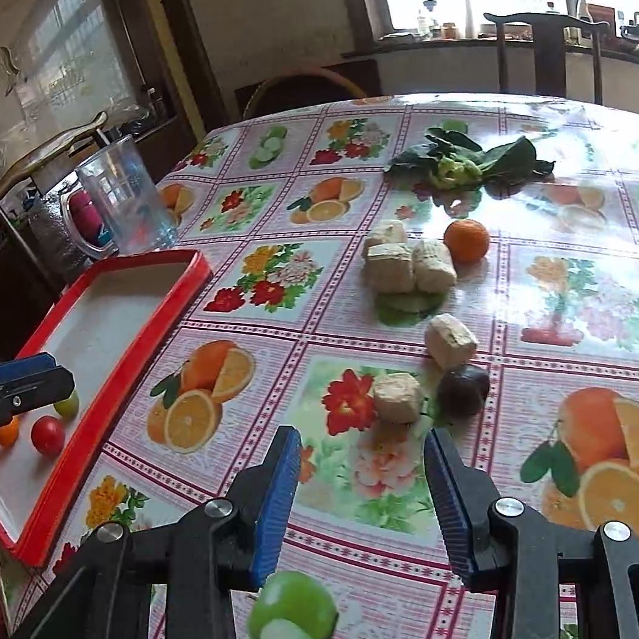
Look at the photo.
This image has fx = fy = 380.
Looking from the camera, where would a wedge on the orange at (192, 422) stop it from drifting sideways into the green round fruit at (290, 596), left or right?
Right
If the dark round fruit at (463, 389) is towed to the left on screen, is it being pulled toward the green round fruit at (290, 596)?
Yes
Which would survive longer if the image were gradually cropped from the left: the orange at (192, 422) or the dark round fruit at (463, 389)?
The dark round fruit
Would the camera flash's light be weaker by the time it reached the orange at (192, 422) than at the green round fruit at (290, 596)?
Yes
